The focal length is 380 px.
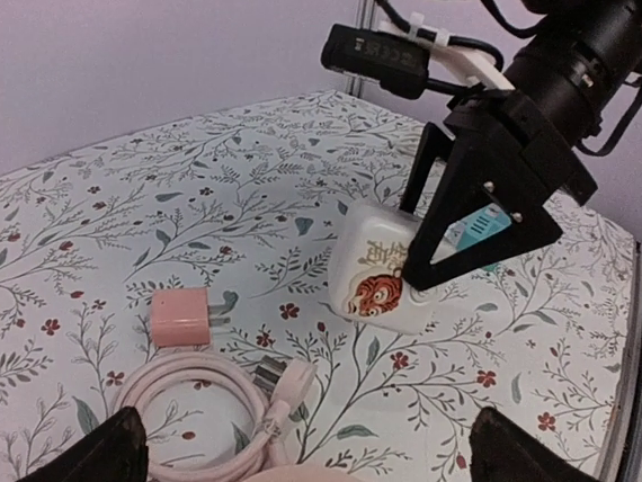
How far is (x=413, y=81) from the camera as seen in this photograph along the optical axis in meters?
0.17

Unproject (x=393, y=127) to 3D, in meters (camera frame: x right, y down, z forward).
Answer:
(0.136, -0.211, 0.688)

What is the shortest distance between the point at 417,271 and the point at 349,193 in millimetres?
291

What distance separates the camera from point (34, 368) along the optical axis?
21.7 cm

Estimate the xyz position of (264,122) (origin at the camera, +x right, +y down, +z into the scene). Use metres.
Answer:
(-0.096, -0.202, 0.629)

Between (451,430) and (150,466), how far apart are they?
196 mm

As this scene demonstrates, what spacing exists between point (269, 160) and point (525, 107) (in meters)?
0.41

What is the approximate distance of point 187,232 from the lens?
1.207 feet

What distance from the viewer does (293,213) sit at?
41.7cm

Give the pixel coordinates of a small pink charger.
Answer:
(180, 317)

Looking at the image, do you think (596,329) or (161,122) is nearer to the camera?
(596,329)

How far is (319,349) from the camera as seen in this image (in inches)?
11.01

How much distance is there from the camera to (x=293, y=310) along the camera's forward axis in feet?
1.01

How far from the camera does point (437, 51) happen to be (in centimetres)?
16.6

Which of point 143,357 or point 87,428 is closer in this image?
point 87,428

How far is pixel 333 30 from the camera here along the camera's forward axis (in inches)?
6.67

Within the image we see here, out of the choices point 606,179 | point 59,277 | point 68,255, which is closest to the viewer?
point 59,277

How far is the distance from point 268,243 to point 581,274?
0.38m
